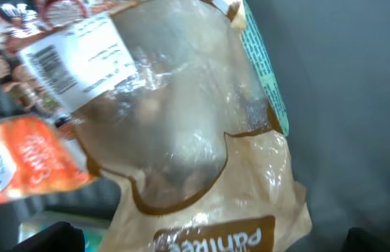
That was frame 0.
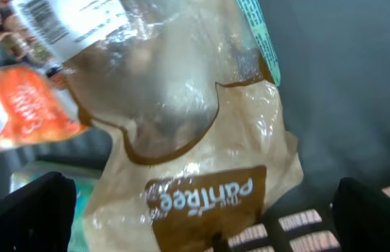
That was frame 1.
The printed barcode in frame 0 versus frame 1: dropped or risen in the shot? Dropped.
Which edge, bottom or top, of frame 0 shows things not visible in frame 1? Top.
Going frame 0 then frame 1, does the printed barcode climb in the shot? Yes.
